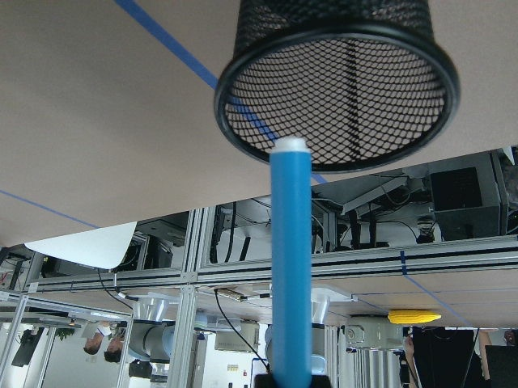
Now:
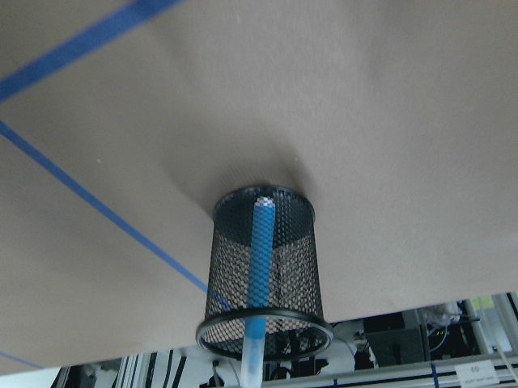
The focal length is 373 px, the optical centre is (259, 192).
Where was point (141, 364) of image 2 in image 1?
[204, 236]
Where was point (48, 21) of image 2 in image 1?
out of view
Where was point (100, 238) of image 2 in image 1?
[95, 24]
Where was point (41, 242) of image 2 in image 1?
[25, 37]
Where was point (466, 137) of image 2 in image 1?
out of view
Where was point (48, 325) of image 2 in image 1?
[85, 174]
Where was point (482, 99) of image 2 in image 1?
out of view
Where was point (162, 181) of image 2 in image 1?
out of view
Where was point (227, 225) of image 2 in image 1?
out of view
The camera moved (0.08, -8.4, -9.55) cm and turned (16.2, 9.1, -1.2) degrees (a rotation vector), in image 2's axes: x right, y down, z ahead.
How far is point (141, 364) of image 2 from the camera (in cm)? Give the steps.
In image 1: (204, 236)
Lens distortion: small
Corrected for the turn = (204, 236) rotated by (-16.2, -9.1, 1.2) degrees = (132, 352)
Disparity in y = 352 − 364 = -12 px
Pixels from centre = 352 − 192 = 160 px
Depth = (focal length × move down − pixels from centre × move ahead) ÷ disparity = (373 × (-8.4) − 160 × (-9.55)) ÷ (-12) = (-3133.2 − (-1528)) ÷ (-12) = -1605.2 ÷ (-12) = 133.8 cm
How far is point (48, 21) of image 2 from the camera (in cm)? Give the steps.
In image 1: out of view, so can't triangulate
Depth ≈ 18.3 cm
